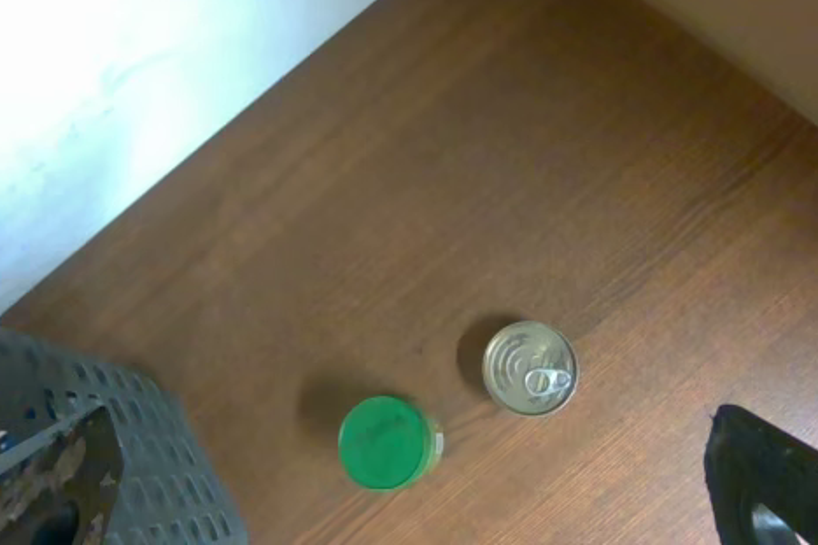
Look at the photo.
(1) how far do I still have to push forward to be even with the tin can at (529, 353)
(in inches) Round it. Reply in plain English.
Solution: For the fingertips to be even with the tin can at (529, 353), the arm must advance 12 in.
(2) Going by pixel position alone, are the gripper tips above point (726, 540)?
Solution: Yes.
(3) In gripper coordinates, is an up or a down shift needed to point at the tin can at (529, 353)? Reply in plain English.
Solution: In the tool frame, pointing straight at the tin can at (529, 353) requires the gripper to move down.
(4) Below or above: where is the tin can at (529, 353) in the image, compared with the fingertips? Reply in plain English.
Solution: The tin can at (529, 353) appears above the fingertips in the image.
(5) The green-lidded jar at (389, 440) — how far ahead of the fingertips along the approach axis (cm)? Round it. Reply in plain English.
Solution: Depth-wise, along the approach, the green-lidded jar at (389, 440) lies in front of the fingers by 24 cm.
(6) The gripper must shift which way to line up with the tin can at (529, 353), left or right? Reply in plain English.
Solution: The tin can at (529, 353) lies to the gripper's right.
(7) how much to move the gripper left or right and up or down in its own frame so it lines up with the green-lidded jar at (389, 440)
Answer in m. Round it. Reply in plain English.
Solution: The sideways and vertical offset from the gripper's axis to the green-lidded jar at (389, 440) is 0.02 m left and 0.24 m down.
